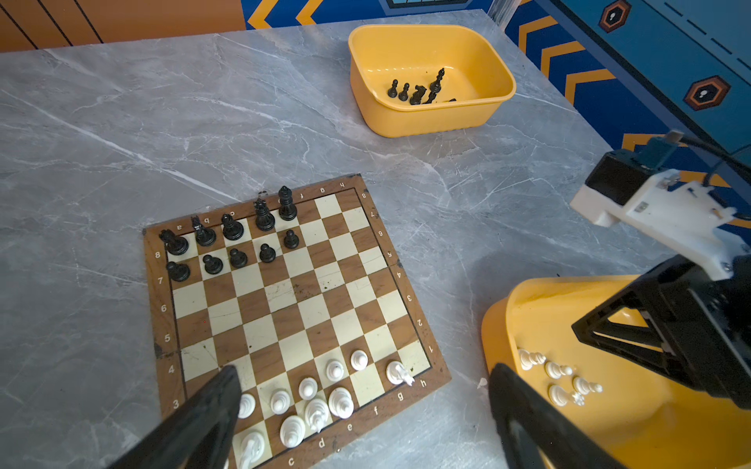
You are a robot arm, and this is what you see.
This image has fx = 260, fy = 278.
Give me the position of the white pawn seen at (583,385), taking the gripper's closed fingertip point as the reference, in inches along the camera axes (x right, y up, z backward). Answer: (9.2, -4.2, -7.4)
